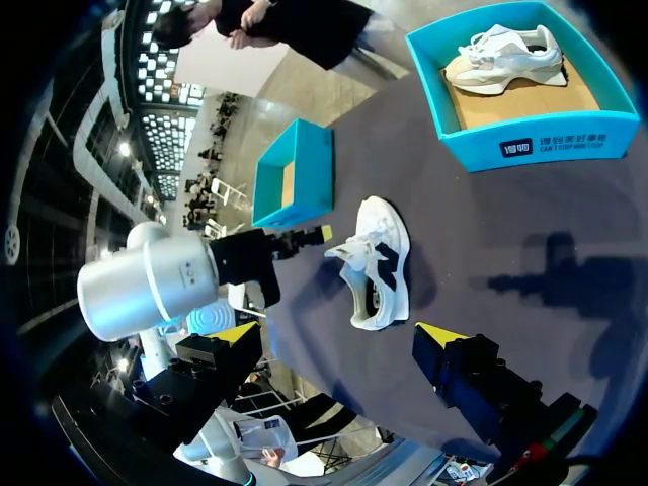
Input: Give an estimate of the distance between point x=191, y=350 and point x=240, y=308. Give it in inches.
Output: Roughly 83.3 inches.
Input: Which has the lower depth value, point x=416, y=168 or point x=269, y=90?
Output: Point x=416, y=168.
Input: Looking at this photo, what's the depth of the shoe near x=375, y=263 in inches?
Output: Roughly 15.9 inches.
